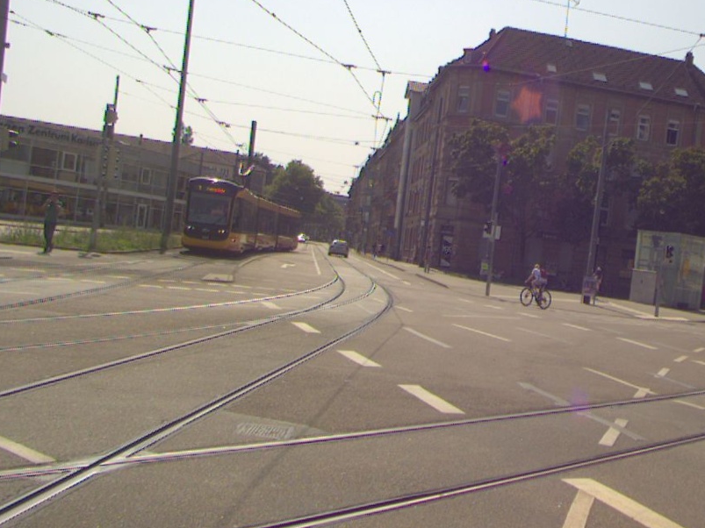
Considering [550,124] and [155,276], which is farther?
[550,124]

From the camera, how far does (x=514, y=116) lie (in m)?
66.1

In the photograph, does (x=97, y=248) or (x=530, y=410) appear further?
(x=97, y=248)

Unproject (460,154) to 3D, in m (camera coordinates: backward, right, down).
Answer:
(-58.62, 7.41, -7.14)

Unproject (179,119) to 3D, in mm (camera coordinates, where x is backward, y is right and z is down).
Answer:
(-47539, -8657, -7200)

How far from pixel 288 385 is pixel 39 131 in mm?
70089

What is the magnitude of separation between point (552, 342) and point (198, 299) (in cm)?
711

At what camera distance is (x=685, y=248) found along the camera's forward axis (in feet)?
155

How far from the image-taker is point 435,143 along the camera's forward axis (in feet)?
251

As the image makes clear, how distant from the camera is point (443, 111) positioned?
70398 millimetres

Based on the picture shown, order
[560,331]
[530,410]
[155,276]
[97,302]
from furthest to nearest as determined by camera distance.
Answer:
[155,276] > [560,331] > [97,302] > [530,410]

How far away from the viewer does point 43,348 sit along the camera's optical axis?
388 inches

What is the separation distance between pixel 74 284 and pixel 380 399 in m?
11.3

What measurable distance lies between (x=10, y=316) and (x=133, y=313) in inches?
94.4

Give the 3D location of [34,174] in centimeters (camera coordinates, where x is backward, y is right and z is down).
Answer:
(-7443, -2437, -673)

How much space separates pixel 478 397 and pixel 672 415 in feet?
7.52

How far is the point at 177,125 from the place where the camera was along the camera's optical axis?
47.6m

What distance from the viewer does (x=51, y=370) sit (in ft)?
28.0

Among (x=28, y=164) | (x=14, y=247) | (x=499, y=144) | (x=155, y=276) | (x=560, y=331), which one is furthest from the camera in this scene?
(x=28, y=164)

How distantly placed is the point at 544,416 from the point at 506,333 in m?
8.77

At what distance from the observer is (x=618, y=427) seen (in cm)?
822

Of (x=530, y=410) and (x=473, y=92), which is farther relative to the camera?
(x=473, y=92)

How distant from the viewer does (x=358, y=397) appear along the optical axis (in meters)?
8.64
